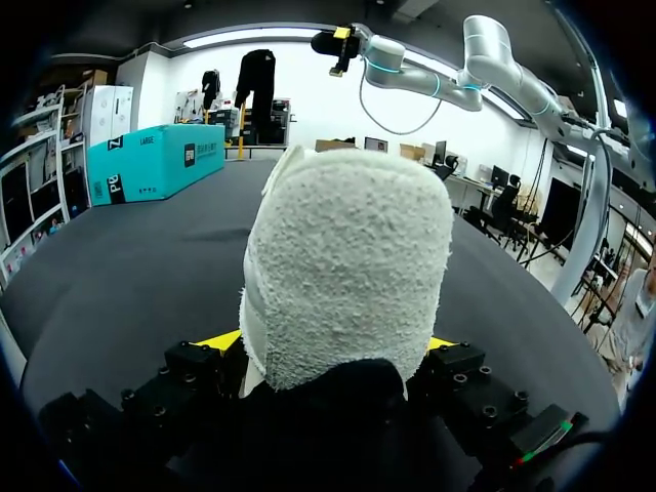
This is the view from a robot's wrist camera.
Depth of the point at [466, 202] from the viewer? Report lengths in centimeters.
351.7 cm.

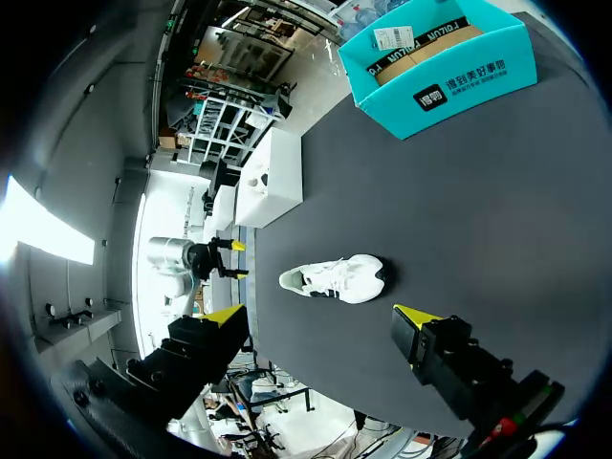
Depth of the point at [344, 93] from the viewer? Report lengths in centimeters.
183.8 cm.

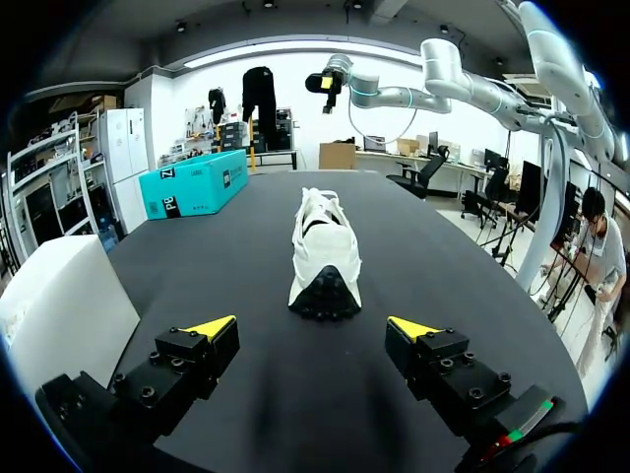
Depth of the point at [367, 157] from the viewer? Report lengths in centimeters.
288.4 cm.

